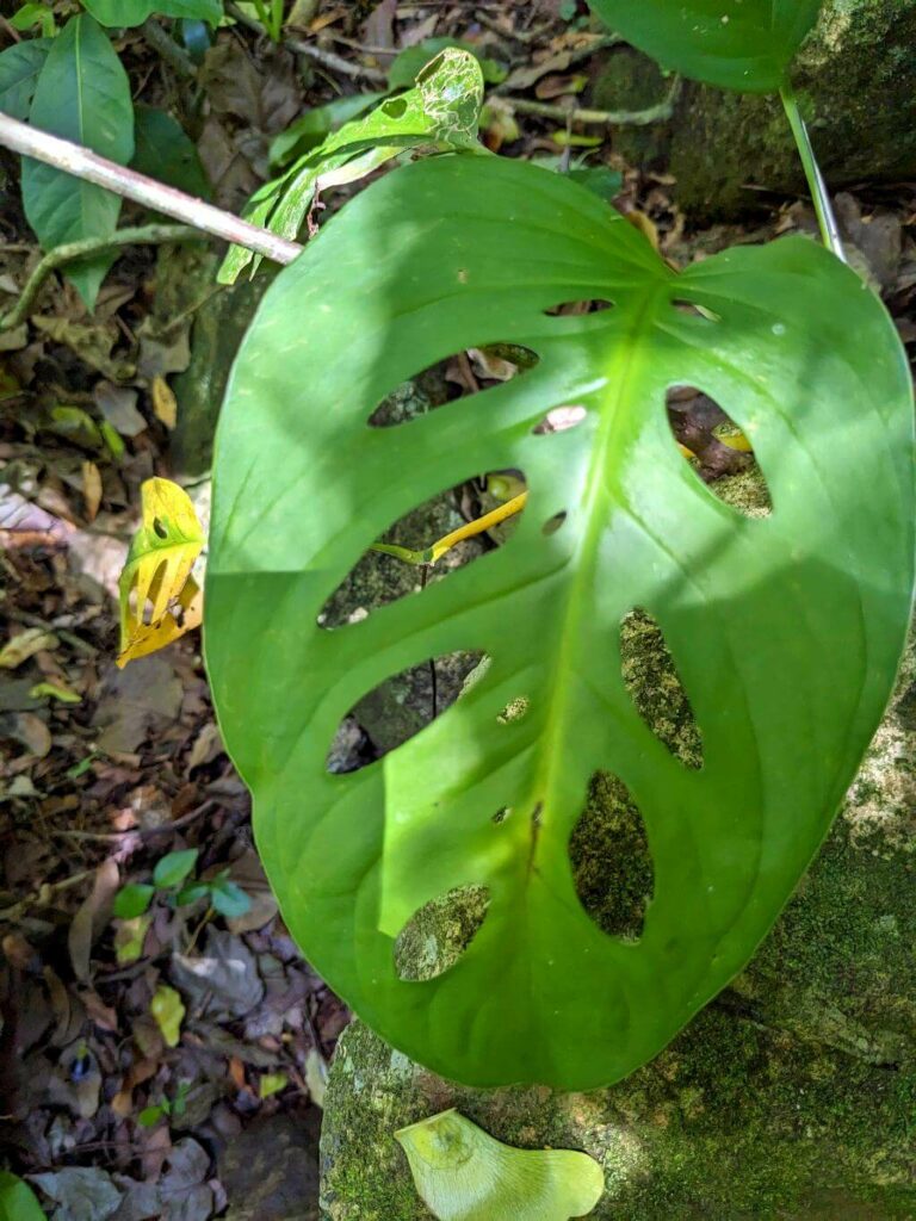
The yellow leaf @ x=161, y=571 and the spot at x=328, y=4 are 456 millimeters apart.
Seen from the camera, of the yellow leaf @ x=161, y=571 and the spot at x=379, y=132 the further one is the yellow leaf @ x=161, y=571.
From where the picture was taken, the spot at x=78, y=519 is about 728 millimeters away.
